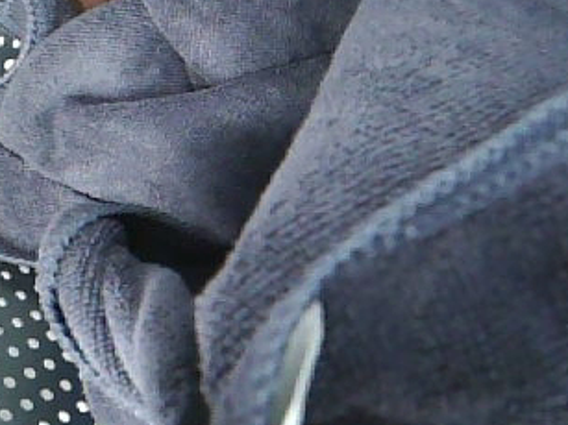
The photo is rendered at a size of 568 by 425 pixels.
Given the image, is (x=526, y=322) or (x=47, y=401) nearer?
(x=526, y=322)

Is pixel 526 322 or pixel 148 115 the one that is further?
pixel 148 115

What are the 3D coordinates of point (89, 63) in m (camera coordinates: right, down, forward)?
(-0.065, -0.050, 0.302)

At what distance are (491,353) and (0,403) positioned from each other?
0.22 meters

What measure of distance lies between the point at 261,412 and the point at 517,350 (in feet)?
0.14

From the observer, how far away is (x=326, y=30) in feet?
0.94

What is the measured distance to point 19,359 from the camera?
0.32 m

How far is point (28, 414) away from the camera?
0.31 meters

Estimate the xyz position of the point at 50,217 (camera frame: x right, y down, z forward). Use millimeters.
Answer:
(-82, 2, 318)

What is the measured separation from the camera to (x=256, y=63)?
28.8 cm

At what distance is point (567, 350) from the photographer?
127 mm

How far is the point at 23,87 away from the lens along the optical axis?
31.1 centimetres

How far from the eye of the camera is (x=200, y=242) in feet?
0.99

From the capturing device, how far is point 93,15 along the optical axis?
304 millimetres

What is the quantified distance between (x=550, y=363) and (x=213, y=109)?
0.18 m

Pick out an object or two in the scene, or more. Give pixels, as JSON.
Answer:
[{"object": "towel", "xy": [518, 242]}]

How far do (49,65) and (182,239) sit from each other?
74 mm

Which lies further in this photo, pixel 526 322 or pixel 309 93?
pixel 309 93
